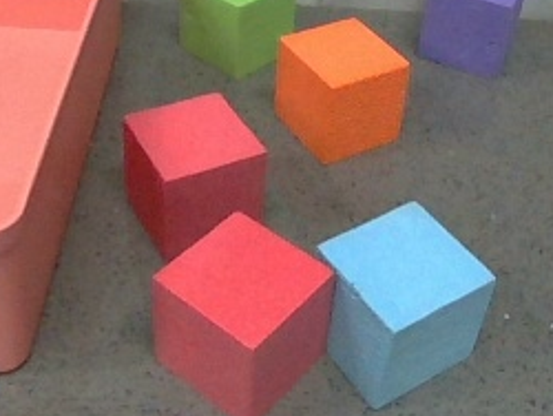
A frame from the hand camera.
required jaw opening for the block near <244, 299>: 8 cm
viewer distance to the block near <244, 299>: 39 cm
